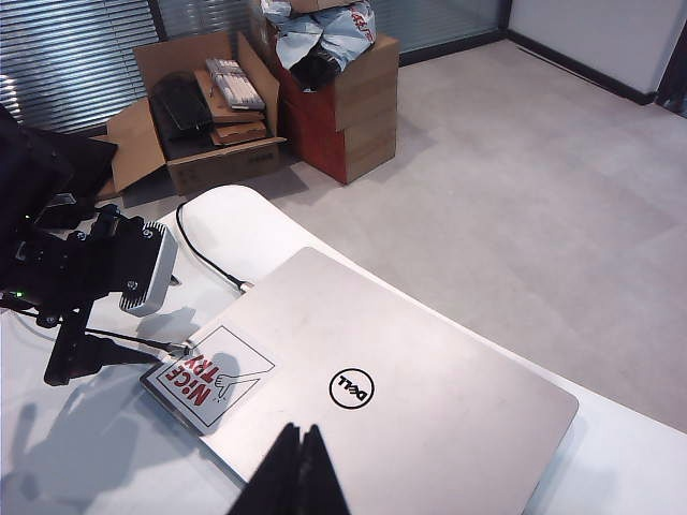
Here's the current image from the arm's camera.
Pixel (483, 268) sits 1.52 meters from the camera.
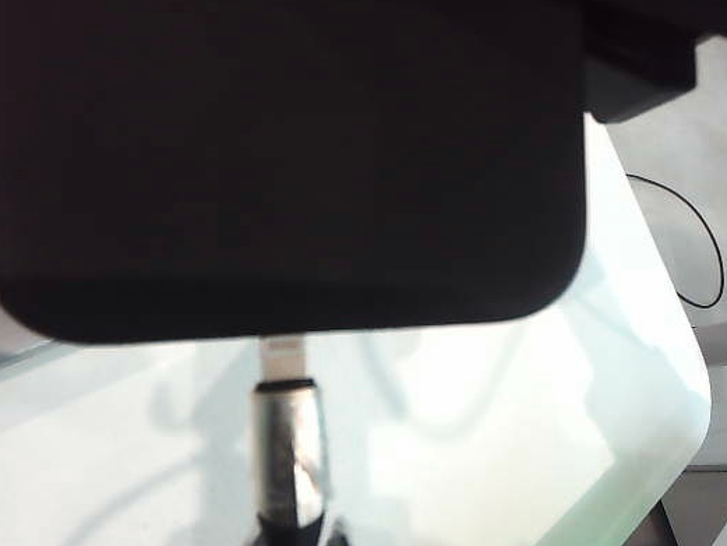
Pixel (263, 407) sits 0.09 meters from the camera.
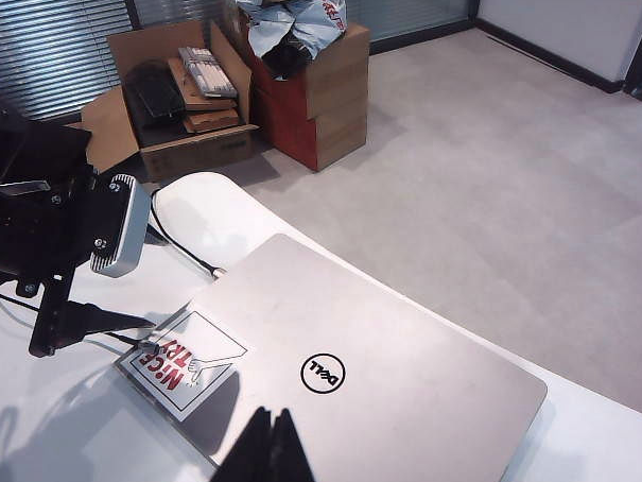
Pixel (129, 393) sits 0.45 meters from the camera.
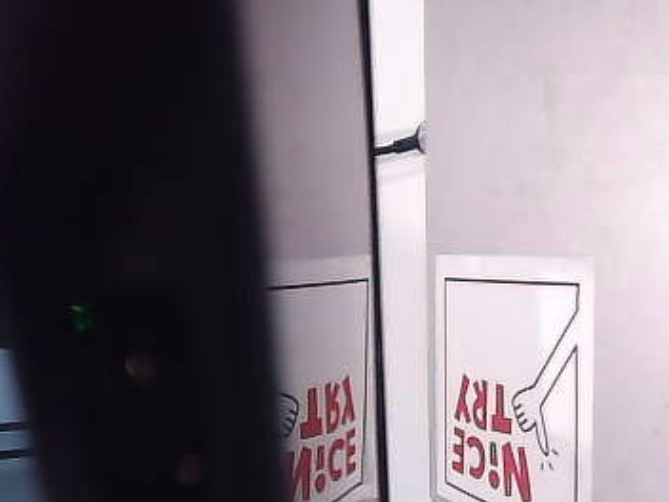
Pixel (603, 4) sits 0.23 meters from the camera.
